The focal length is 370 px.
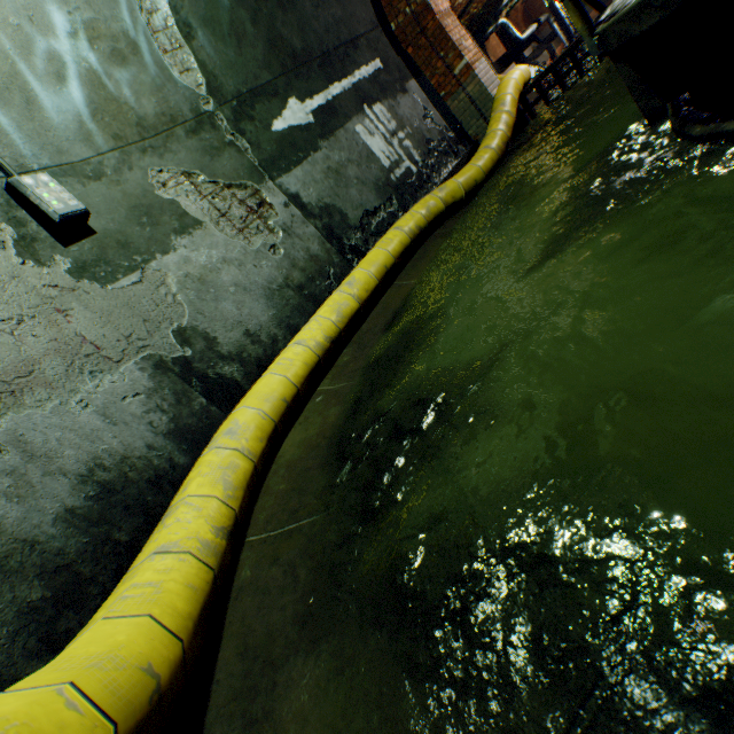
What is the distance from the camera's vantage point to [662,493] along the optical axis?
109cm

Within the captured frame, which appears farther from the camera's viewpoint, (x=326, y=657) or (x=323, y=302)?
(x=323, y=302)

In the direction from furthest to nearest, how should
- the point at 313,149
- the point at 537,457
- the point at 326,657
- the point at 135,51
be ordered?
the point at 313,149
the point at 135,51
the point at 537,457
the point at 326,657

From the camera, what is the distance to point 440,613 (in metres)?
1.19

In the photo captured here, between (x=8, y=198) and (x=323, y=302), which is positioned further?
(x=323, y=302)

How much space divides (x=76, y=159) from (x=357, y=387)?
312 cm

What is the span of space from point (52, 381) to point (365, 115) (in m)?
5.67

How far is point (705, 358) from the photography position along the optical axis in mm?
1292

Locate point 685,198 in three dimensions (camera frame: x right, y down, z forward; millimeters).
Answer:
(1639, -865, 1890)

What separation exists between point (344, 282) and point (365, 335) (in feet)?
2.47

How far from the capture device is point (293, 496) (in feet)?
7.86

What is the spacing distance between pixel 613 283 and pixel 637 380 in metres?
0.79

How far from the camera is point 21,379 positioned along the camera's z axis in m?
2.15

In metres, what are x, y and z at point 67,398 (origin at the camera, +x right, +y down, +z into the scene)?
(-1.87, 0.20, 2.29)

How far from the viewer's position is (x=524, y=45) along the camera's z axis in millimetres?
35188

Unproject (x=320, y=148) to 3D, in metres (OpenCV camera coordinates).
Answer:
(-0.65, -3.04, 5.10)

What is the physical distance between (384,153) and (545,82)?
1352 inches

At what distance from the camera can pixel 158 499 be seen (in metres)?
2.31

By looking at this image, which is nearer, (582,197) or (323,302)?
(582,197)

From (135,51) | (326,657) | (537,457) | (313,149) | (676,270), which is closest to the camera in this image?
(326,657)

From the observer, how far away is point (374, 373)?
3.34 metres

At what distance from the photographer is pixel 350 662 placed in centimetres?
125

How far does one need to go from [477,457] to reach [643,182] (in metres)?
2.30
